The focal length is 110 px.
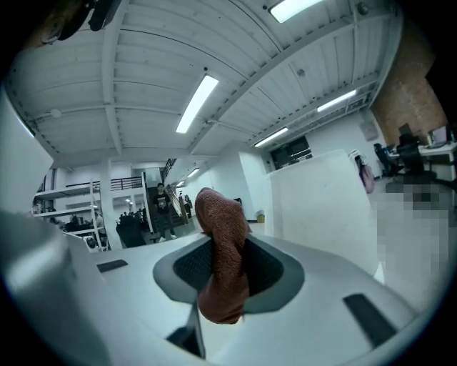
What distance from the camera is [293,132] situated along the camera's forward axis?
3702mm

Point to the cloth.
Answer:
[223,249]

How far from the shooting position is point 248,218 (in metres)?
3.367

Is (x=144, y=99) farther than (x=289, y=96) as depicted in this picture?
No

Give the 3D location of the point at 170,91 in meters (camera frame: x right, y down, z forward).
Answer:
(-0.942, -1.411, 1.322)

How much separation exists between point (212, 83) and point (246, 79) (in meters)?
0.803

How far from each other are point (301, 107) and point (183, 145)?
12.114 ft

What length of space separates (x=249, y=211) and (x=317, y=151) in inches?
135.15

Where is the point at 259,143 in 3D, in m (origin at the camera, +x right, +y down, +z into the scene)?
(0.957, -1.140, 3.298)

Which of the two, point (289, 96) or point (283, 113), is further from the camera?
point (283, 113)

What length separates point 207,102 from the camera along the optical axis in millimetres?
1809

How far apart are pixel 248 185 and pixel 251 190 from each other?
0.580 feet

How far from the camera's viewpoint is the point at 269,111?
2.482 m

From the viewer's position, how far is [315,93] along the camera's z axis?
6.001 feet

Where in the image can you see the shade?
[322,207]

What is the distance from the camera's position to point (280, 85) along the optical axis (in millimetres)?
1653

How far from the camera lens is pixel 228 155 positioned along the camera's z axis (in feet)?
12.442

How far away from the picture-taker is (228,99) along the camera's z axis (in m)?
1.855

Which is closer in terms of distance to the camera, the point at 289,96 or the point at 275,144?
the point at 289,96
